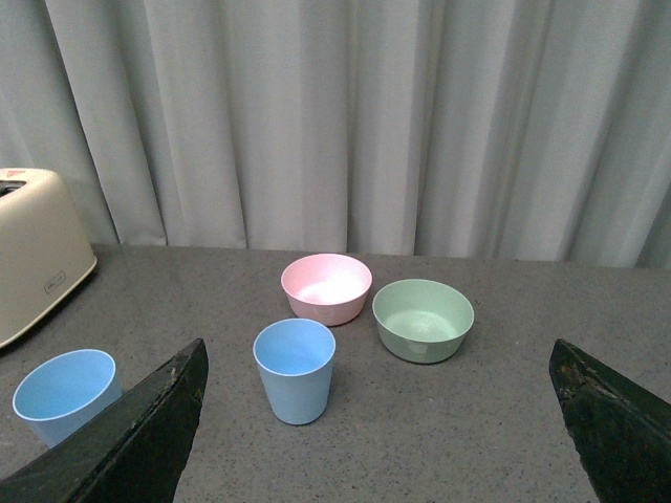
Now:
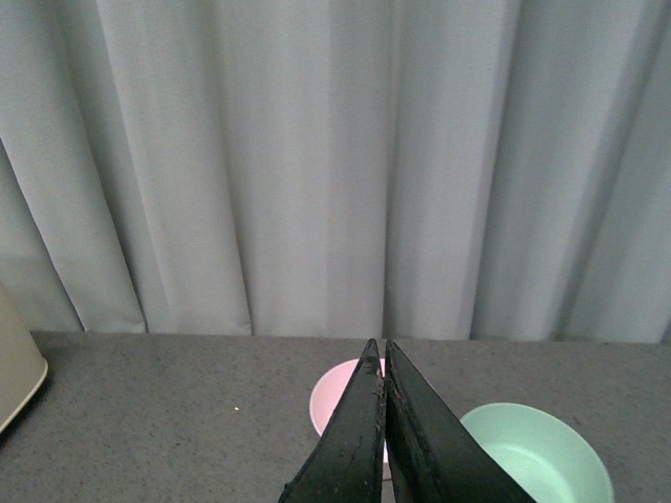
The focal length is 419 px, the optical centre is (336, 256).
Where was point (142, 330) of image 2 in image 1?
[163, 243]
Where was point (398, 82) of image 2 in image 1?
[353, 52]
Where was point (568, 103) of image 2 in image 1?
[475, 69]
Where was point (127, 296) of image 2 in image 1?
[153, 214]
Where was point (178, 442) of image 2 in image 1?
[190, 305]
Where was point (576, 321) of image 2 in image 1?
[499, 246]
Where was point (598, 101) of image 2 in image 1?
[494, 67]
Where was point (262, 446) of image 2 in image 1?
[248, 308]
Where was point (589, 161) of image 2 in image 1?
[491, 113]
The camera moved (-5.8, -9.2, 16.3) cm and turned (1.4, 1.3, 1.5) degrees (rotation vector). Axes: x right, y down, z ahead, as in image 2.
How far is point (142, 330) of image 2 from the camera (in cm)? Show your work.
In image 1: (163, 243)
Lens distortion: small
Corrected for the turn = (163, 243) rotated by (-1.4, -1.3, -1.5) degrees = (152, 258)
Shift in y = 258 - 330 = -72 px
Pixels from centre = 258 - 256 = 2 px
Depth = (focal length × move down - pixels from centre × move ahead) / shift = (419 × (-9.2) - 2 × 16.3) / (-72) = (-3854.8 - 32.6) / (-72) = -3887.4 / (-72) = 54.0 cm
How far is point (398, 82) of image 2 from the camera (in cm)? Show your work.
In image 1: (353, 52)
Lens distortion: small
Corrected for the turn = (353, 52) rotated by (-1.4, -1.3, -1.5) degrees = (338, 64)
Shift in x = 338 - 398 = -60 px
Pixels from centre = 338 - 336 = 2 px
Depth = (focal length × move right - pixels from centre × move ahead) / shift = (419 × (-5.8) - 2 × 16.3) / (-60) = (-2430.2 - 32.6) / (-60) = -2462.8 / (-60) = 41.0 cm
